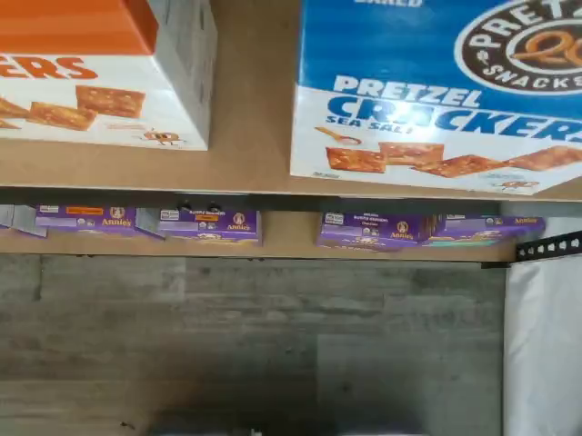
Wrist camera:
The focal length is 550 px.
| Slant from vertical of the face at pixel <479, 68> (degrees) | 6 |
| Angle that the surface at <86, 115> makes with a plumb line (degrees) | 1 |
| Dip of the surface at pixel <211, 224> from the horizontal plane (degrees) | 2 |
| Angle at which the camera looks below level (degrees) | 84 |
